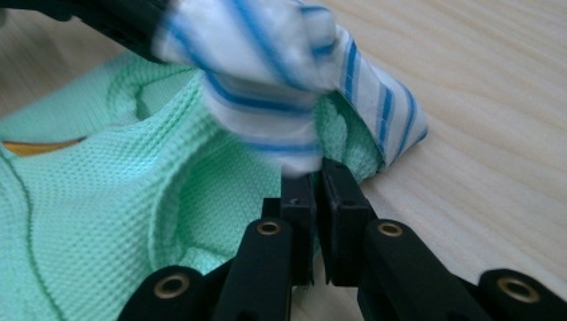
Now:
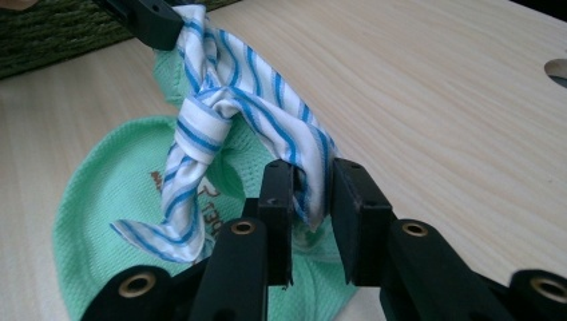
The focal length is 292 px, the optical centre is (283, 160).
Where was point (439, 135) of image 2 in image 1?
[430, 70]
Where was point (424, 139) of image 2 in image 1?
[408, 80]
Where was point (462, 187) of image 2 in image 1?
[466, 150]
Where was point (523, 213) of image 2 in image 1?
[562, 180]
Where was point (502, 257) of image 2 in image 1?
[529, 258]
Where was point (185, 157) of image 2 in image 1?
moved
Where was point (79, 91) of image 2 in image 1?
out of view
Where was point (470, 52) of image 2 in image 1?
out of view
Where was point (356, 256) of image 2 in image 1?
on the gripper
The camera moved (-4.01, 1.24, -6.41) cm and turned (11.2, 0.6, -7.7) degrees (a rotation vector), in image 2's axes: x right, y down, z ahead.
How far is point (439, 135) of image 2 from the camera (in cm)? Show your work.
Same point in image 1: (430, 70)
Lens distortion: small
Without the rotation = (430, 70) rotated by (-11.2, -0.6, 7.7) degrees = (428, 149)
Parallax in y = 149 - 135 = 14 px
Pixels from centre = 149 - 160 = -11 px
Depth = (focal length × move down - pixels from centre × move ahead) / parallax = (292 × 1.24 - (-11) × (-6.41)) / 14 = (362.08 - 70.51) / 14 = 291.57 / 14 = 20.8 cm
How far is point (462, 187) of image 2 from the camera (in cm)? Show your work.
Same point in image 1: (466, 150)
Lens distortion: small
Without the rotation = (466, 150) rotated by (-11.2, -0.6, 7.7) degrees = (461, 232)
Parallax in y = 232 - 187 = 45 px
Pixels from centre = 232 - 160 = 72 px
Depth = (focal length × move down - pixels from centre × move ahead) / parallax = (292 × 1.24 - 72 × (-6.41)) / 45 = (362.08 - (-461.52)) / 45 = 823.6 / 45 = 18.3 cm
